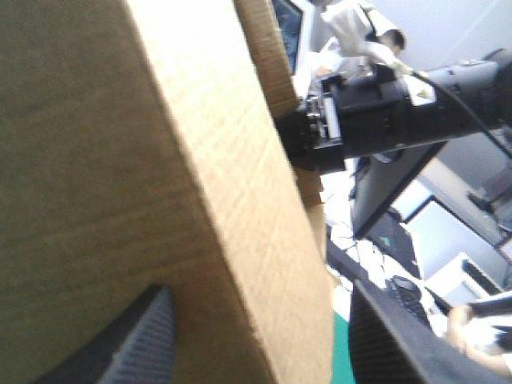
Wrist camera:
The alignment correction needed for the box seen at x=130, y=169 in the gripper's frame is 0.03 m left and 0.04 m up.
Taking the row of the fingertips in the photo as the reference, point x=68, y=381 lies below it.
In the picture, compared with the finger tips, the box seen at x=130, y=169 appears higher.
